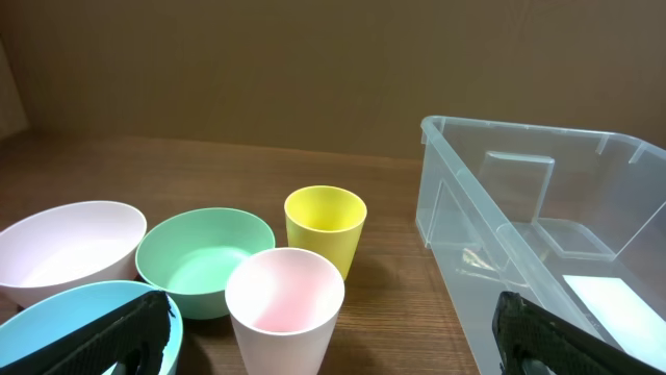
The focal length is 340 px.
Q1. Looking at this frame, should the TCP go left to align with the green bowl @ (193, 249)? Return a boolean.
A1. true

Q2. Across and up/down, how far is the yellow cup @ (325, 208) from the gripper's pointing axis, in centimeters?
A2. You'd move 0.9 centimeters to the left and 10.1 centimeters down.

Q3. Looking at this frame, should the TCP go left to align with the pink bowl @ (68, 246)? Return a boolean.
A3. true

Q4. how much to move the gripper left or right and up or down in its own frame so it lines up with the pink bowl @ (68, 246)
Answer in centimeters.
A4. To center the pink bowl @ (68, 246) on the tool axis, the gripper moves 26.5 centimeters to the left and 12.6 centimeters down.

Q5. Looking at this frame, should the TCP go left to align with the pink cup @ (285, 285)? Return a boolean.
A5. true

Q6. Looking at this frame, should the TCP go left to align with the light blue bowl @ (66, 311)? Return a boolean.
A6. true

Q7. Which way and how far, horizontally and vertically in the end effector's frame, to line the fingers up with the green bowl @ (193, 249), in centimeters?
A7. To center the green bowl @ (193, 249) on the tool axis, the gripper moves 14.7 centimeters to the left and 13.9 centimeters down.

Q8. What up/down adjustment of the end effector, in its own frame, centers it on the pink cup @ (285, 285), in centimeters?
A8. In gripper coordinates, the vertical correction needed to align with the pink cup @ (285, 285) is 11.2 centimeters down.

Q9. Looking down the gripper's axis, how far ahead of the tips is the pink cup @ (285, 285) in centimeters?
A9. About 13.3 centimeters, forward only.

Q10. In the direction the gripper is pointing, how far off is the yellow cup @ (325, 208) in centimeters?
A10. Roughly 23.5 centimeters ahead of the tips.

